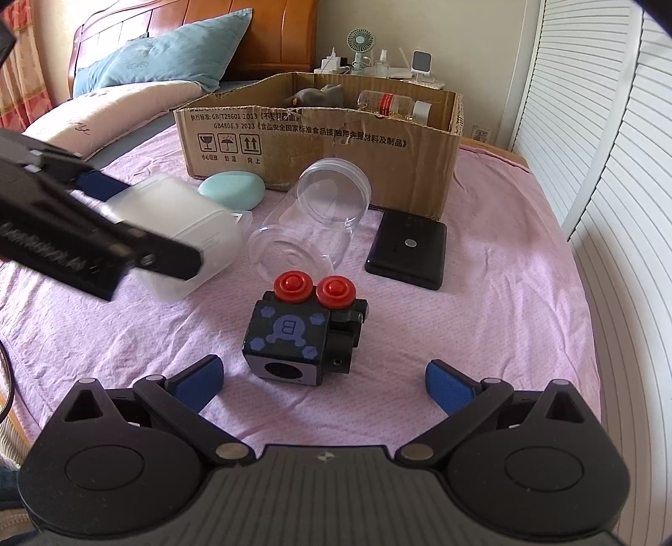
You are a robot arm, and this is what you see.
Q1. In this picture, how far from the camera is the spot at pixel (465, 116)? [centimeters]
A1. 108.0 cm

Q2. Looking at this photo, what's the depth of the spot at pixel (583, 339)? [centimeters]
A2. 15.5 cm

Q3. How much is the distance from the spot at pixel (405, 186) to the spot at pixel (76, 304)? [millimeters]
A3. 260 mm

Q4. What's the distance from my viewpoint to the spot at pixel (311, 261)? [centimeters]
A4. 16.0 cm

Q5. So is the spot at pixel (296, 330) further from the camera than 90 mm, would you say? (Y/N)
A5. Y

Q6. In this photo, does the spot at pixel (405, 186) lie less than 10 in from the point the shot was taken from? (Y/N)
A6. Y

